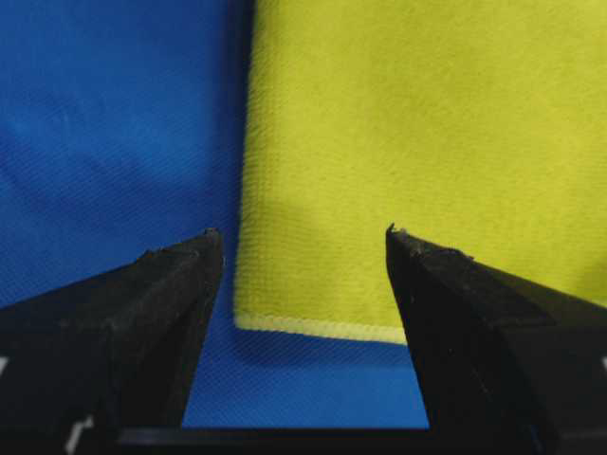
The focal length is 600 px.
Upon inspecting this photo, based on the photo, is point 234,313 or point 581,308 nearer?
point 581,308

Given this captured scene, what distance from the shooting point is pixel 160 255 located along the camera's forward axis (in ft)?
0.414

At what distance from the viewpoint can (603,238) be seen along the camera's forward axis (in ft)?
0.724

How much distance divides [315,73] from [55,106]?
3.32 inches

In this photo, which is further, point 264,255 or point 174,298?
point 264,255

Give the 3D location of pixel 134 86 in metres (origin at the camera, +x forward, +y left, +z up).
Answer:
(0.198, 0.052, 0.045)

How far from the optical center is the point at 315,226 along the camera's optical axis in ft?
0.630

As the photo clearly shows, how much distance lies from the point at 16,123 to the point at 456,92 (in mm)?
147

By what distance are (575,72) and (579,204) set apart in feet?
0.162

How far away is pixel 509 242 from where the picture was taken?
0.695 ft

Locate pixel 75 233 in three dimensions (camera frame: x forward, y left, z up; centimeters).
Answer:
(19.2, 6.9, -0.3)

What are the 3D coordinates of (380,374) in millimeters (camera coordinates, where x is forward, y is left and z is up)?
(205, -30, -51)

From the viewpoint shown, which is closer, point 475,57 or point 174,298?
point 174,298

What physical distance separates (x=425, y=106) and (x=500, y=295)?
12.1cm

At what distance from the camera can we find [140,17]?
19.9 centimetres

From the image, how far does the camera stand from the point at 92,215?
0.193 metres

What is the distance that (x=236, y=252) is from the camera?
0.656 ft

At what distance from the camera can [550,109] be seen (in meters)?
0.221

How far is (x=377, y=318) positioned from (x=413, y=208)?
0.130ft

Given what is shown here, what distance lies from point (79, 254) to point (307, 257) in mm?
73

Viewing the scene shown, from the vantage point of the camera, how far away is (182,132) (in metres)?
0.201
